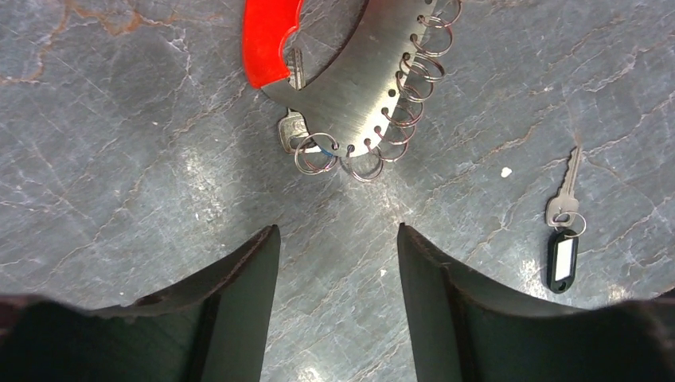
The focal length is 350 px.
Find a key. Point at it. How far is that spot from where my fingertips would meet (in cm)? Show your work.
Where the fingertips would meet: pixel (338, 235), depth: about 14.9 cm
Key: pixel (563, 203), depth: about 22.5 cm
Forward = object depth - fingertip depth = 22.5 - 14.9 = 7.6 cm
Right of the fingertips: about 14.8 cm
Down from the fingertips: about -1.1 cm
Straight-line distance = sqrt(forward^2 + right^2 + down^2) = sqrt(7.6^2 + 14.8^2 + (-1.1)^2) = 16.7 cm
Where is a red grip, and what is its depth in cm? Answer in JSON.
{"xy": [266, 57], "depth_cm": 16.5}
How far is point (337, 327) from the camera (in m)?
0.21
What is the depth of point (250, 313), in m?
0.10
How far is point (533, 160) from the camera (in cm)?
21.5
